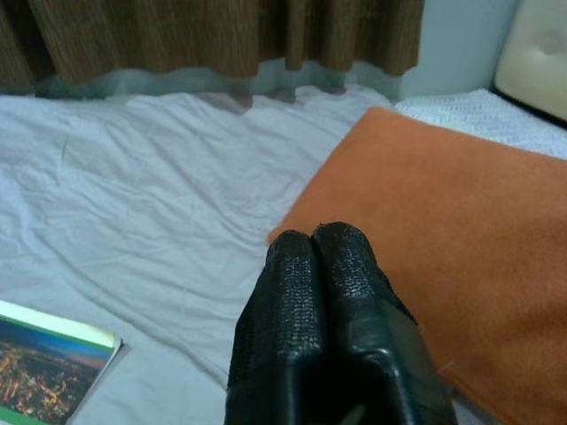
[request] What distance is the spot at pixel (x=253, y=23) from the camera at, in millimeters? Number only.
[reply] 810
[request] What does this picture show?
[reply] A black two-fingered gripper reaches over a white sheet with an orange fabric item on the right, a printed book or magazine on the left, and a brown curtain behind.
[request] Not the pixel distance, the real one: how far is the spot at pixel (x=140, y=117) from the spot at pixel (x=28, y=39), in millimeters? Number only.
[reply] 277
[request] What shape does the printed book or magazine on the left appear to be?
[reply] It appears to be rectangular, though part of it is cut off by the edge of the photo.
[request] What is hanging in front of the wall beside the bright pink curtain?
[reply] The curtain is brown, not bright pink, and nothing else is plainly seen hanging beside it.
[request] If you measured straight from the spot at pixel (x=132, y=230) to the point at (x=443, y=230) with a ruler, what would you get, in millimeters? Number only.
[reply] 453
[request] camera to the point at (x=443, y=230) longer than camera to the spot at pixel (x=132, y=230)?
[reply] No
